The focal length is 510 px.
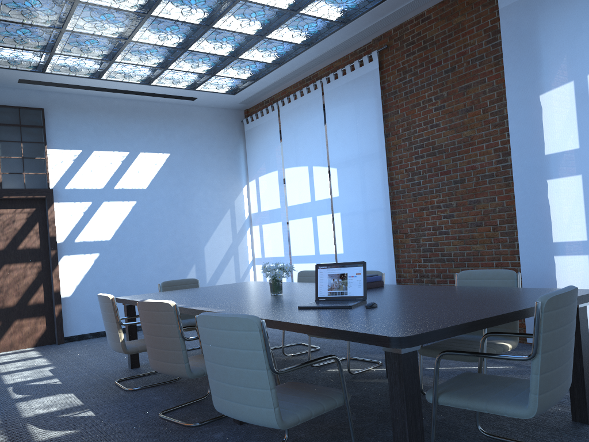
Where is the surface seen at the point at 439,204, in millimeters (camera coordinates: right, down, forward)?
(1787, -452, 6270)

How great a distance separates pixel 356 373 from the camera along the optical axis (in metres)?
4.72

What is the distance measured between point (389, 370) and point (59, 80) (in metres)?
7.29

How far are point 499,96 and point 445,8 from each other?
1361 mm

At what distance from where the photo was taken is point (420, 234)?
6557 mm

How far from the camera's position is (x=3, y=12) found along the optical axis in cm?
554

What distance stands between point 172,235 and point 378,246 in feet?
12.9

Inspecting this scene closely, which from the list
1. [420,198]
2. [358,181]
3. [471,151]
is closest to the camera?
[471,151]

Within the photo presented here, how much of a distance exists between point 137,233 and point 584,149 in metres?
6.79

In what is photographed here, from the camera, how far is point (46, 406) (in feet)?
14.7

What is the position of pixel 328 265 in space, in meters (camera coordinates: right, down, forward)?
(0.24, 0.17, 3.63)

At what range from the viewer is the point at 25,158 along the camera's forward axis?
7.84 metres

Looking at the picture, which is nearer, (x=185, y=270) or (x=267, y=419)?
(x=267, y=419)

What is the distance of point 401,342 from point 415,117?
16.1 feet

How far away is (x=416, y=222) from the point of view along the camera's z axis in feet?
21.6

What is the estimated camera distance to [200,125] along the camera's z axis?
9566mm

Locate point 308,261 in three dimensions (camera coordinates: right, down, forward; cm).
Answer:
(23, 34, 850)

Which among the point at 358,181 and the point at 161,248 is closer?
the point at 358,181

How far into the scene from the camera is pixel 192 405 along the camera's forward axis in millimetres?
4172

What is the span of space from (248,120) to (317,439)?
7.79 m

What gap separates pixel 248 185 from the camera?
10077 mm

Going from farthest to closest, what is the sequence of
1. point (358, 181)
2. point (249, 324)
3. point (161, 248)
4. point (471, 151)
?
point (161, 248) > point (358, 181) > point (471, 151) > point (249, 324)
